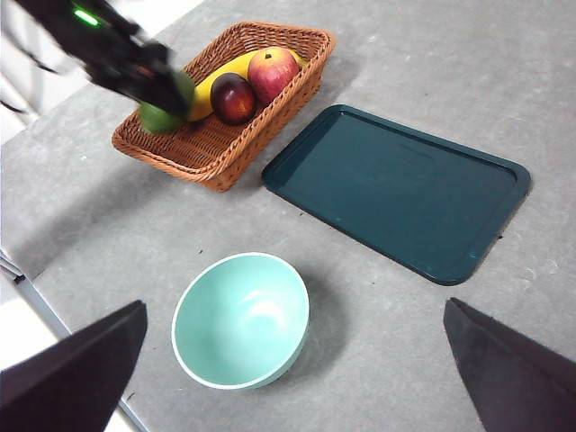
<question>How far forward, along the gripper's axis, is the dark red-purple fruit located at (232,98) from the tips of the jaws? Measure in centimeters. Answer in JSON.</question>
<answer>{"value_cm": 43.9}</answer>
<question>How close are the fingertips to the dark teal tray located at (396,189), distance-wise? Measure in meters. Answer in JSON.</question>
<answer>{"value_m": 0.347}</answer>
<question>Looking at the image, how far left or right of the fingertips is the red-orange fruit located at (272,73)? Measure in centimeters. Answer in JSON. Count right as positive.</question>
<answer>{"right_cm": -2.9}</answer>
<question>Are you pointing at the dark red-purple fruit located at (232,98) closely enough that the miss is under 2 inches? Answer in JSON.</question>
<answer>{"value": false}</answer>
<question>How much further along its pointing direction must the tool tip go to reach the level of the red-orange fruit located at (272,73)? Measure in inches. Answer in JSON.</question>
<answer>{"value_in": 17.5}</answer>
